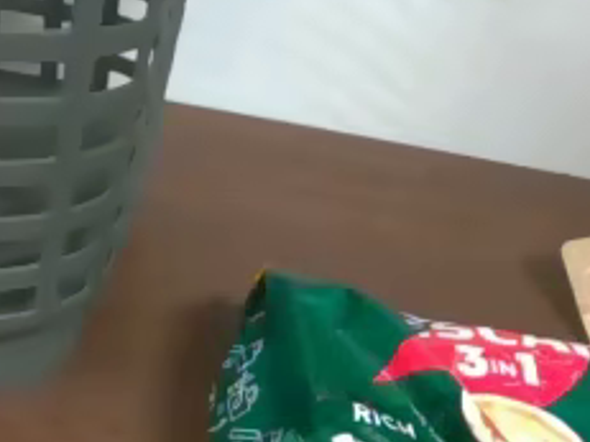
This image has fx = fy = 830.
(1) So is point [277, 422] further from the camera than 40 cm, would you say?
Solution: No
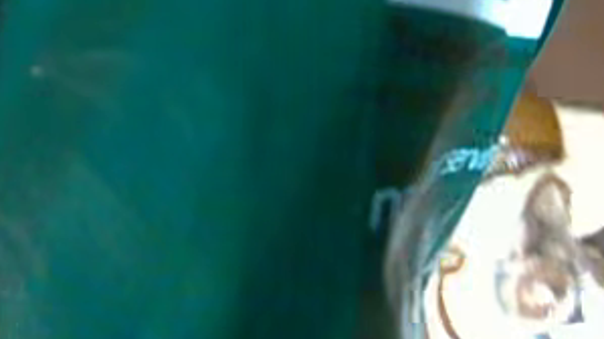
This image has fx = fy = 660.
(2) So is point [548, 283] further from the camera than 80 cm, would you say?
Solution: No
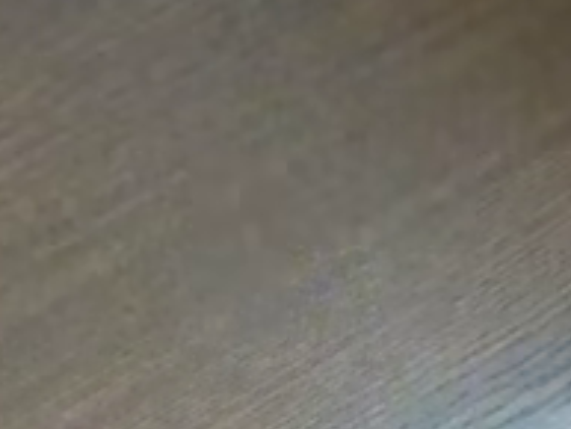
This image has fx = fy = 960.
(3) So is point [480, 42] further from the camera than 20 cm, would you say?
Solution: Yes
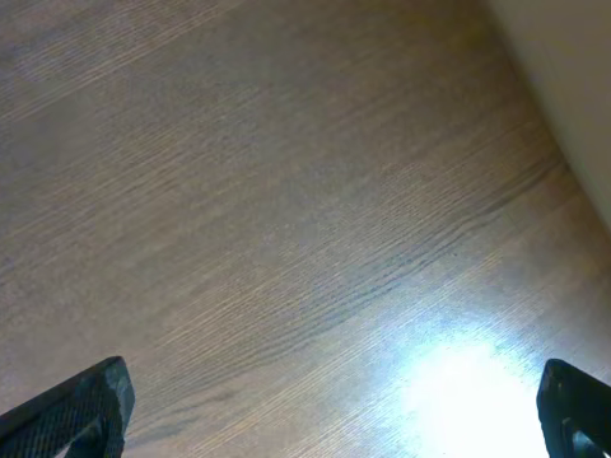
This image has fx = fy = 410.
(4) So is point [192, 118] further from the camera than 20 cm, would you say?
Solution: Yes
